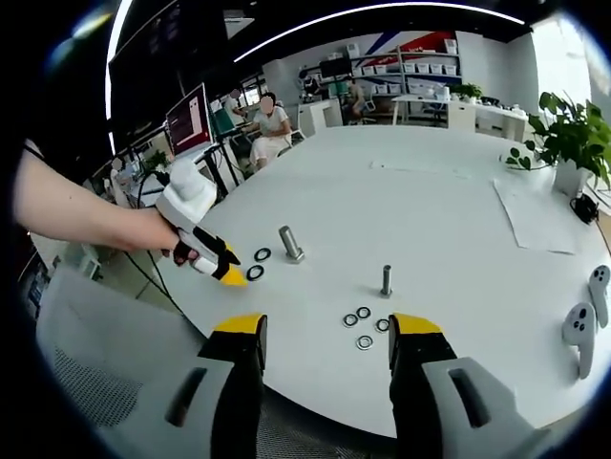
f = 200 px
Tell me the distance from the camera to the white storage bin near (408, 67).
Looks like 319.2 cm.
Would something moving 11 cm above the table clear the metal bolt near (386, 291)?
Yes.
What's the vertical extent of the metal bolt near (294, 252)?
I'd say 6.6 cm.
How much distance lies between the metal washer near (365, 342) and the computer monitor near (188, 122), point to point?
Estimated: 89.9 cm.
